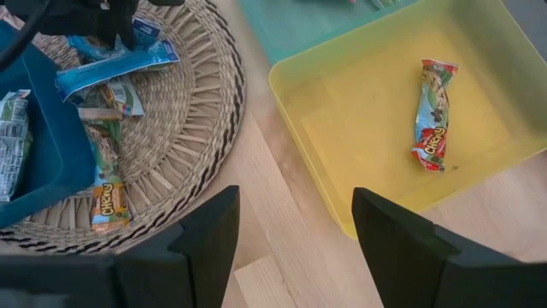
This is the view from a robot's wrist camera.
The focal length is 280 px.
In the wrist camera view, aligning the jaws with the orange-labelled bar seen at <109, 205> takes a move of eighteen centimetres to the left and ten centimetres down.
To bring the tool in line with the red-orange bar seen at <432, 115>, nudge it right.
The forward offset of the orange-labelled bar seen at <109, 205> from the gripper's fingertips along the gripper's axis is fifteen centimetres.
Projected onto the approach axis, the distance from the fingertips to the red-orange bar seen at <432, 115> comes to twenty centimetres.
